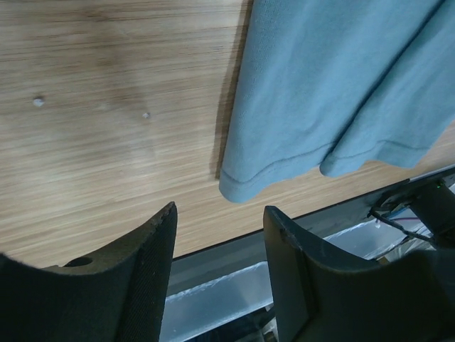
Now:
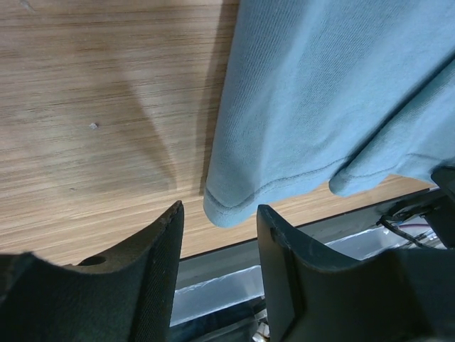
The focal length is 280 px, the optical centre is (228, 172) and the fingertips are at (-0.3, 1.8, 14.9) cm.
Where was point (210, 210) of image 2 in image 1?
[227, 188]
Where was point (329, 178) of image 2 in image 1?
[319, 163]
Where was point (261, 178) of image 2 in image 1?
[266, 159]
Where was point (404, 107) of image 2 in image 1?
[370, 97]
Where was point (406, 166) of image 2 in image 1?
[383, 152]
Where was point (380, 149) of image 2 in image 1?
[356, 131]
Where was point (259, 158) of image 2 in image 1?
[264, 139]
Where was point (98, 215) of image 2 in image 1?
[135, 198]
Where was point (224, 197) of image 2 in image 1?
[238, 173]
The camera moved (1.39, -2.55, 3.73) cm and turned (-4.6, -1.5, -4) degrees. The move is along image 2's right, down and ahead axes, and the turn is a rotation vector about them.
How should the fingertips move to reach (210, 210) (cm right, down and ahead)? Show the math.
In image 1: (227, 188)
Lens distortion: small
Without the rotation = (227, 188) rotated by (4.6, 1.5, 4) degrees = (234, 166)
Disparity in y = 166 - 210 = -44 px
Pixels from centre = 166 - 172 = -6 px
Depth = (focal length * move down - pixels from centre * move ahead) / disparity = (280 * (-2.55) - (-6) * 3.73) / (-44) = (-714 - (-22.38)) / (-44) = -691.62 / (-44) = 15.7 cm
Right of the camera = (x - centre x) * depth / focal length = (210 - 228) * 15.7 / 280 = -1.0 cm
Down from the camera = (y - centre y) * depth / focal length = (210 - 172) * 15.7 / 280 = 2.1 cm
From the fingertips = (right, down, depth) - fingertips = (-1.0, 2.1, 15.7) - (-0.3, 1.8, 14.9) = (-0.7, 0.3, 0.8) cm
Would closing now pinch that exact spot? yes
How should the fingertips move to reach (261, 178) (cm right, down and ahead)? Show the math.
In image 1: (266, 159)
Lens distortion: small
Without the rotation = (266, 159) rotated by (4.6, 1.5, 4) degrees = (275, 139)
Disparity in y = 139 - 178 = -39 px
Pixels from centre = 139 - 172 = -33 px
Depth = (focal length * move down - pixels from centre * move ahead) / disparity = (280 * (-2.55) - (-33) * 3.73) / (-39) = (-714 - (-123.09)) / (-39) = -590.91 / (-39) = 15.2 cm
Right of the camera = (x - centre x) * depth / focal length = (261 - 228) * 15.2 / 280 = 1.8 cm
Down from the camera = (y - centre y) * depth / focal length = (178 - 172) * 15.2 / 280 = 0.3 cm
From the fingertips = (right, down, depth) - fingertips = (1.8, 0.3, 15.2) - (-0.3, 1.8, 14.9) = (2.1, -1.5, 0.3) cm
Would closing now pinch that exact spot? maybe
